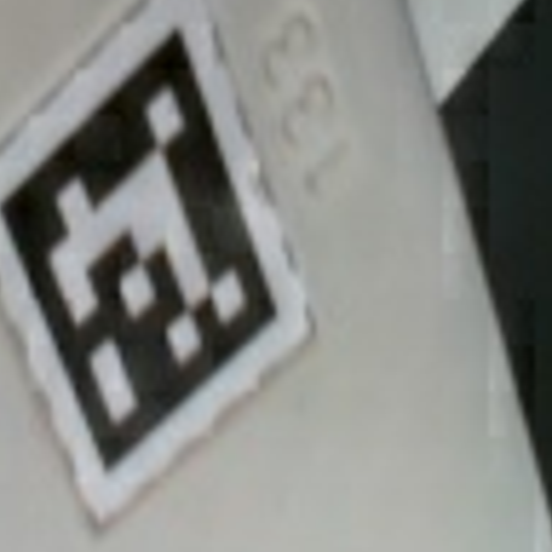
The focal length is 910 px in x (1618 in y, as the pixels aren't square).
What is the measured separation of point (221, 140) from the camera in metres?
0.083

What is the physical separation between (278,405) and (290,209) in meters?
0.012

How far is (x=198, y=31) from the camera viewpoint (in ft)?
0.264

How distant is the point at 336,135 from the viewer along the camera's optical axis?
3.35 inches

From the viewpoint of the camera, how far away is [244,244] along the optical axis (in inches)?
3.40

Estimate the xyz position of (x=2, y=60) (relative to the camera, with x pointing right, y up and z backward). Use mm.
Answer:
(-24, 11, -78)

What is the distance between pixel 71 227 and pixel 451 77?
0.168 m

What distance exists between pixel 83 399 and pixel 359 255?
1.10 inches

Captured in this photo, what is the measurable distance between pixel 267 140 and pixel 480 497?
0.032m

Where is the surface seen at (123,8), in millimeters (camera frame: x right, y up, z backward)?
(-13, 13, -79)

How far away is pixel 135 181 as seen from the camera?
0.273ft

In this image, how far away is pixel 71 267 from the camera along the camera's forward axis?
0.084 m

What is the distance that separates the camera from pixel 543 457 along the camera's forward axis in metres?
0.312

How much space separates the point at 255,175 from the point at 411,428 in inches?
0.90

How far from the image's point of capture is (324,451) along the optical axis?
94 mm

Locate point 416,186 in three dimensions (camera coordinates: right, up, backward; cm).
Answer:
(1.3, 0.5, -8.8)

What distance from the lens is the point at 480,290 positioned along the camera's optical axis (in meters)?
0.092
